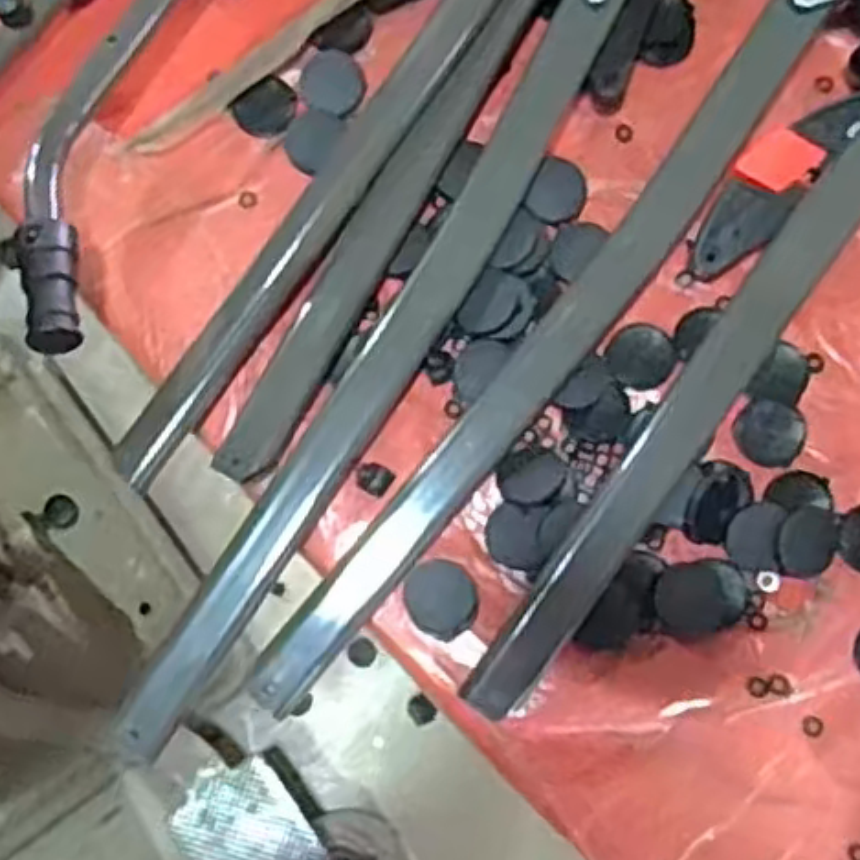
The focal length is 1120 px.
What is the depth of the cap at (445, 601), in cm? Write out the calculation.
Edges: (440, 558), (440, 642)
Actual span ~ 4.1 cm
Span in the image = 642 - 558 = 84 px
Depth = focal length * actual span / span in the image = 1120 * 4.1 / 84 = 54.7 cm
